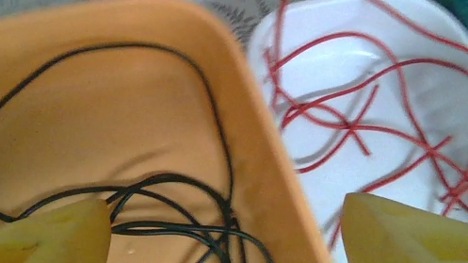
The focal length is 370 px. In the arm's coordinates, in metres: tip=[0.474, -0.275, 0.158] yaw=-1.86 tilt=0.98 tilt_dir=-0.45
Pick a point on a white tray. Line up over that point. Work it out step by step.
White tray: pixel (443, 96)
Going straight down, the gripper lands at: (171, 252)
Gap right in the image ≈ 0.187 m
Gap up in the image ≈ 0.101 m
Image right, in the arm's axes = (cos(yaw), sin(yaw)) = (cos(-1.86), sin(-1.86)) = (-0.285, -0.958)
Image up, in the arm's axes = (-sin(yaw), cos(yaw)) = (0.958, -0.285)
Move = gap right × image right + gap up × image up = 0.187 × (-0.285, -0.958) + 0.101 × (0.958, -0.285) = (0.043, -0.208) m
Target = tip + move = (0.474, -0.275) + (0.043, -0.208) = (0.517, -0.483) m
Length of the move = √(0.043² + (-0.208)²) = 0.212 m
Lined up before the move (within 0.02 m)? 0.212 ≥ 0.02, so no
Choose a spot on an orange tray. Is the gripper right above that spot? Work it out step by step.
Orange tray: pixel (109, 115)
Going straight down, the gripper lands at: (171, 252)
Gap right in the image ≈ -0.043 m
Gap up in the image ≈ 0.079 m
Image right, in the arm's axes = (cos(yaw), sin(yaw)) = (cos(-1.86), sin(-1.86)) = (-0.285, -0.958)
Image up, in the arm's axes = (-sin(yaw), cos(yaw)) = (0.958, -0.285)
Move = gap right × image right + gap up × image up = -0.043 × (-0.285, -0.958) + 0.079 × (0.958, -0.285) = (0.088, 0.019) m
Target = tip + move = (0.474, -0.275) + (0.088, 0.019) = (0.562, -0.256) m
Length of the move = √(0.088² + 0.019²) = 0.090 m
Lined up (within 0.02 m)? 0.090 ≥ 0.02, so no
